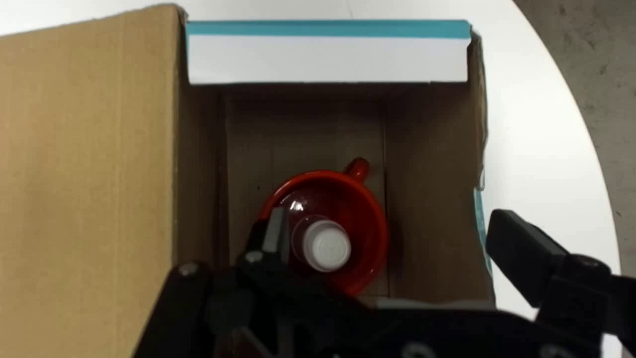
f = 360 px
How much further away from here is the spot at <398, 293> than the spot at <580, 299>? A rough figure will do.
Answer: Approx. 23 cm.
farther from camera: the spot at <288, 64> than the spot at <593, 193>? Reply YES or NO.
Answer: NO.
Which is at less depth: the spot at <346, 204> or the spot at <159, 137>?
Answer: The spot at <159, 137>.
I need to know if the spot at <492, 330> is closer than 6 cm to the camera. Reply YES or NO.
Answer: NO.
Roughly how far is the spot at <593, 193> from the spot at <580, 299> in the actual scene? A rough figure will do.
Answer: Approx. 35 cm.
